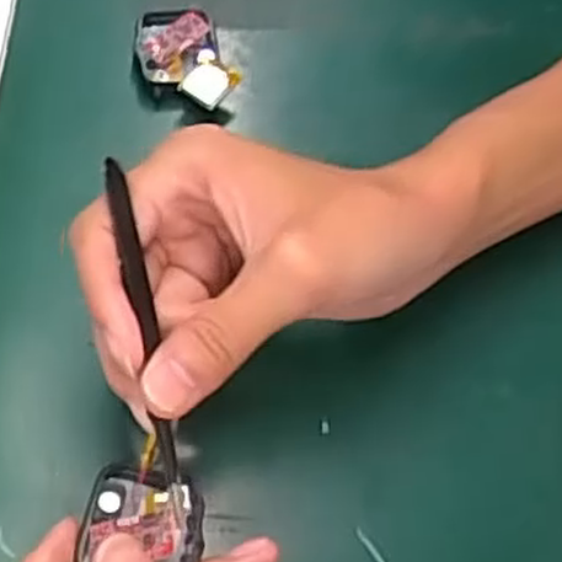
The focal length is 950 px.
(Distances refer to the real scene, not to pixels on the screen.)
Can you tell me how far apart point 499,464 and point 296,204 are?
5.53 inches

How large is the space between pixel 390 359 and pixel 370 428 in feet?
0.097

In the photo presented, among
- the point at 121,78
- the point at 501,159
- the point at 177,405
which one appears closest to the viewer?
the point at 177,405

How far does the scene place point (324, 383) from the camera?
384mm

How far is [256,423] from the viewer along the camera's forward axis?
0.375 m

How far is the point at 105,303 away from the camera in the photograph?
0.294 meters

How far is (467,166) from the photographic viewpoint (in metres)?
0.347

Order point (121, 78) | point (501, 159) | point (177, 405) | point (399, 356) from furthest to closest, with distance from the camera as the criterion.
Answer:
1. point (121, 78)
2. point (399, 356)
3. point (501, 159)
4. point (177, 405)

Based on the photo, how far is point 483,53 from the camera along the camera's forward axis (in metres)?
0.487

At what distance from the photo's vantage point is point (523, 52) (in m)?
0.490

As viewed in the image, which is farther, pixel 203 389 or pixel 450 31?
pixel 450 31

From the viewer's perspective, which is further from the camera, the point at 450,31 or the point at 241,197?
the point at 450,31

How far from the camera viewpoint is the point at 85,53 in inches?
17.70

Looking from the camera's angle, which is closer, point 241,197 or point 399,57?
point 241,197

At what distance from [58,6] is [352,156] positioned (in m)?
0.156

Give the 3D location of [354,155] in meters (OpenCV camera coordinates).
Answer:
(0.034, -0.059, 0.463)

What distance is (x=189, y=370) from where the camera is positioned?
0.294m

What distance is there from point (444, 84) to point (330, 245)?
206mm

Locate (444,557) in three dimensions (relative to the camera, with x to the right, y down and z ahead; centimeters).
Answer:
(6.0, 10.3, 36.2)

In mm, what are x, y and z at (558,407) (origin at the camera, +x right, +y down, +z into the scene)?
(109, 51, 396)

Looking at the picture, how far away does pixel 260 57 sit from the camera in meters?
0.463

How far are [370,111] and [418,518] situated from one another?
0.650 ft

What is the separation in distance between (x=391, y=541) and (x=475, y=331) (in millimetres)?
93
